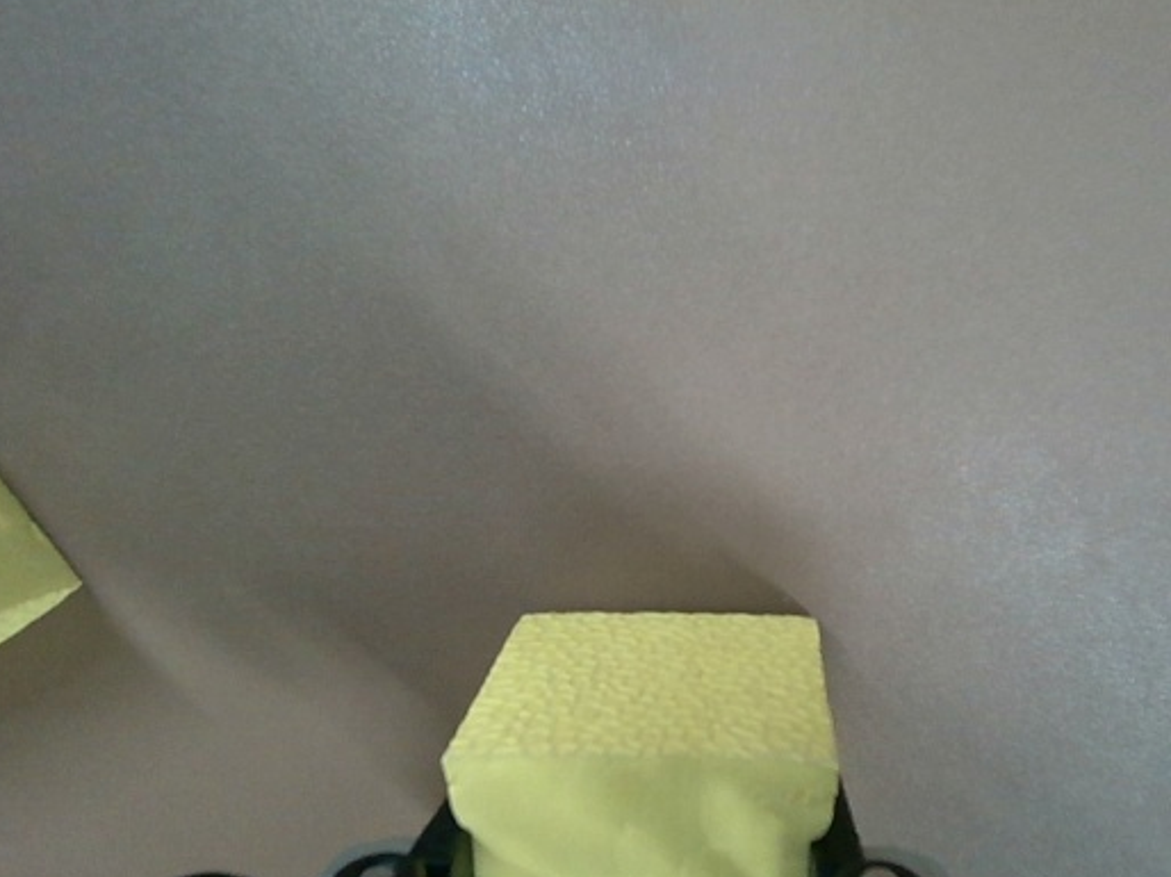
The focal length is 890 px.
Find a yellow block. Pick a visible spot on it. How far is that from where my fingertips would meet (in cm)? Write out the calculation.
Where the fingertips would meet: pixel (653, 830), depth ≈ 16.4 cm
Yellow block: pixel (643, 761), depth ≈ 12.2 cm
Ahead = object depth − fingertip depth = 12.2 − 16.4 = -4.2 cm
Right of the fingertips ≈ 0.1 cm
Down from the fingertips ≈ -2.6 cm
Distance = √(ahead² + right² + down²) = √((-4.2)² + 0.1² + (-2.6)²) = 4.9 cm
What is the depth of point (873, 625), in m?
0.18
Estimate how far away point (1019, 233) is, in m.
0.16
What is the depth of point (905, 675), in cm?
18.2
